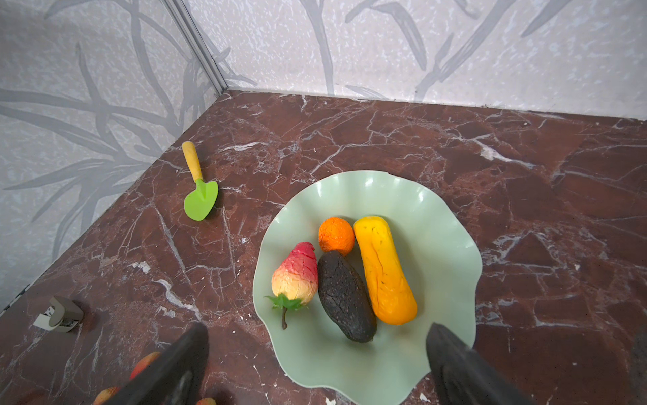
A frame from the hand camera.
(1) Suppose the image were accidentally flipped horizontally. Would the dark avocado then show up to the right or left of the green shovel?
[1] left
[2] right
Solution: 1
(2) If I stand where the camera is, which way do I move my hand to go from the dark avocado to the green shovel, right or left?
[1] right
[2] left
Solution: 2
(3) If a banner gradually covered the image from the top down, which of the dark avocado or the green shovel would be hidden first?
[1] the dark avocado
[2] the green shovel
Solution: 2
